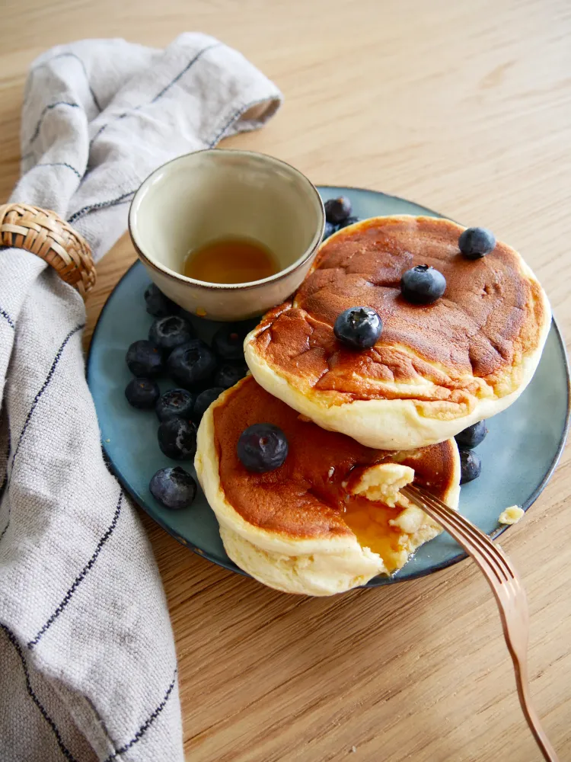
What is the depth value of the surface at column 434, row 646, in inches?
12.1 inches.
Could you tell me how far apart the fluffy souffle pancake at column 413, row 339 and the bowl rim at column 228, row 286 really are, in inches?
2.9 inches.
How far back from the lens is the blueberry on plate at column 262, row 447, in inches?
11.4 inches.
